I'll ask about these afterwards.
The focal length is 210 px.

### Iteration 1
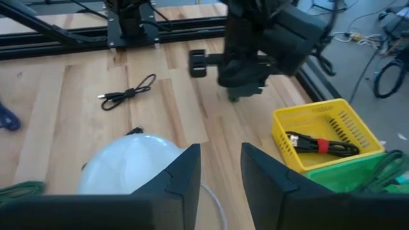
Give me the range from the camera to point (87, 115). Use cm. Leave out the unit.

39.8

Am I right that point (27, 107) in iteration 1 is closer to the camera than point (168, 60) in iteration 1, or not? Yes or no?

yes

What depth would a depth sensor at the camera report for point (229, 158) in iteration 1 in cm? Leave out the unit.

36.6


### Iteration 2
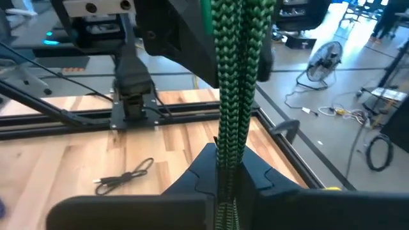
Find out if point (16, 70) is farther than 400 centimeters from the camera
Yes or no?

no


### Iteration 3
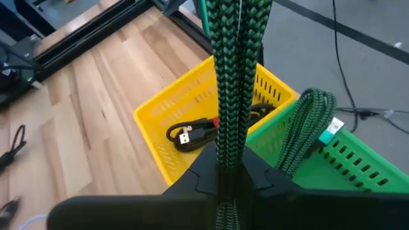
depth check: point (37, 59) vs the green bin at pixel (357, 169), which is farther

point (37, 59)

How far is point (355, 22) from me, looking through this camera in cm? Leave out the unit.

131.1

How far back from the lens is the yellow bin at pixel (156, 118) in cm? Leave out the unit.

26.8

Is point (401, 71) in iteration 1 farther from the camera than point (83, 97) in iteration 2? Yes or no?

yes

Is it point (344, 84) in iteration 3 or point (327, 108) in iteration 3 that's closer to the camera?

point (327, 108) in iteration 3


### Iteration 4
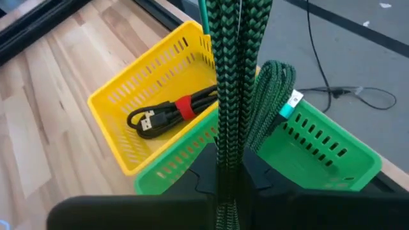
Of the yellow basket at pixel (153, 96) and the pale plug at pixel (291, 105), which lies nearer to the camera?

pale plug

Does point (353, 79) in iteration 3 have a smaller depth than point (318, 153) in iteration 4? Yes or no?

no

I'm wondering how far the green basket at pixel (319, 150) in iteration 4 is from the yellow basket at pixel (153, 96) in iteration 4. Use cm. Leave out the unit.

19.7

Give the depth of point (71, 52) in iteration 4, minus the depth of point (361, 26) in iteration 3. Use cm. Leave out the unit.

-91.0

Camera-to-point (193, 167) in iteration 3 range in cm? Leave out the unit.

7.6

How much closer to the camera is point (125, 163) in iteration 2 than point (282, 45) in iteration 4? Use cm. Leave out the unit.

81.2

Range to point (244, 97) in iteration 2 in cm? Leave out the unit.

7.3

